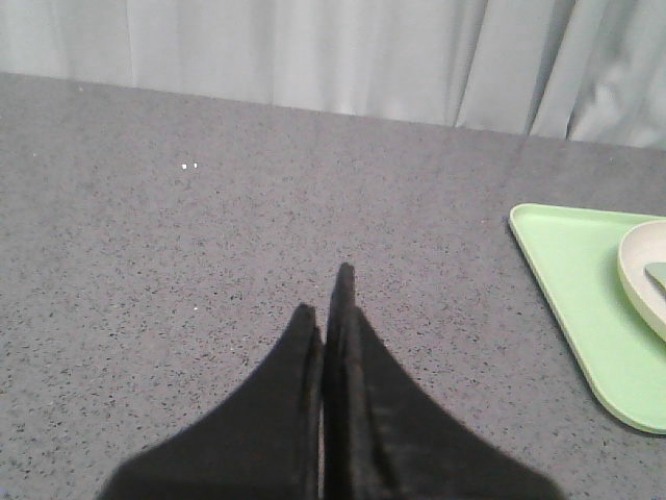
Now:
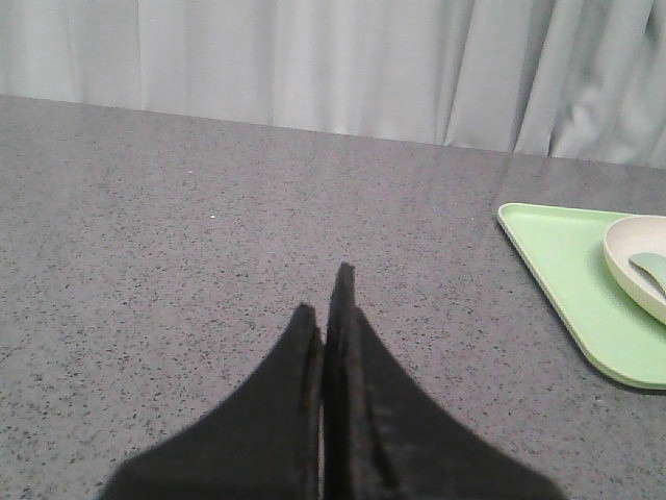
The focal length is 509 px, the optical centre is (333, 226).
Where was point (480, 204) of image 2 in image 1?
[490, 203]
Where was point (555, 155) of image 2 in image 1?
[573, 138]
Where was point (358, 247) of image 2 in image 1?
[360, 259]
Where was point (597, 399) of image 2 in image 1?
[605, 445]
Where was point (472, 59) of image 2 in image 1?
[489, 36]
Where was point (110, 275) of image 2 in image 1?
[97, 300]
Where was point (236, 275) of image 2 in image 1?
[230, 297]
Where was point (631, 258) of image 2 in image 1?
[646, 268]
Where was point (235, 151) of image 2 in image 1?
[232, 138]
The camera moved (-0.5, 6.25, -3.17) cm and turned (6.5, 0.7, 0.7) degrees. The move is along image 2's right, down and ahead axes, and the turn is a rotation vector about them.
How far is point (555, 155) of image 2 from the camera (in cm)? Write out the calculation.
In image 1: (573, 138)
Lens distortion: small
Without the rotation = (573, 138) rotated by (-6.5, -0.7, -0.7) degrees = (562, 194)
Parallax in y = 194 - 155 = 39 px
Pixels from centre = 194 - 226 = -32 px
Depth = (focal length · move down - pixels from centre · move ahead) / parallax = (509 · 6.25 - (-32) · (-3.17)) / 39 = (3181.25 - 101.44) / 39 = 3079.81 / 39 = 79.0 cm
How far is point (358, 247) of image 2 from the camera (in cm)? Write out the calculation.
In image 1: (360, 259)
Lens distortion: small
Without the rotation = (360, 259) rotated by (-6.5, -0.7, -0.7) degrees = (355, 317)
Parallax in y = 317 - 247 = 70 px
Pixels from centre = 317 - 226 = 91 px
Depth = (focal length · move down - pixels from centre · move ahead) / parallax = (509 · 6.25 - 91 · (-3.17)) / 70 = (3181.25 - (-288.47)) / 70 = 3469.72 / 70 = 49.6 cm
